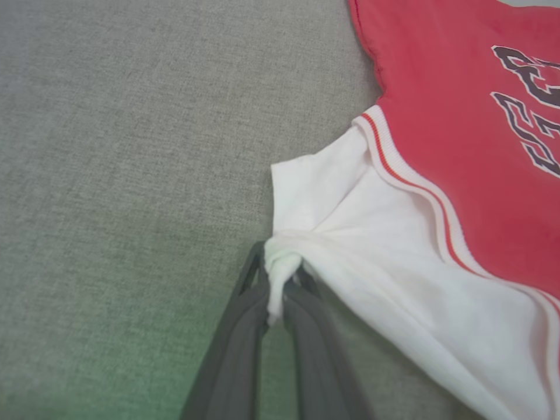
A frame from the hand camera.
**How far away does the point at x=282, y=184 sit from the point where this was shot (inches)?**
About 4.7 in.

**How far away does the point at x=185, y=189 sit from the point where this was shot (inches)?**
About 4.6 in.

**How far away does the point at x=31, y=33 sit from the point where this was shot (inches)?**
About 5.9 in.

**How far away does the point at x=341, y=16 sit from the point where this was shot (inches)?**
About 8.0 in.

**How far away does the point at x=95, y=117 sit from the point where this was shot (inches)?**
About 5.0 in.

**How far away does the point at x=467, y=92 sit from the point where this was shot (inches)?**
About 6.7 in.

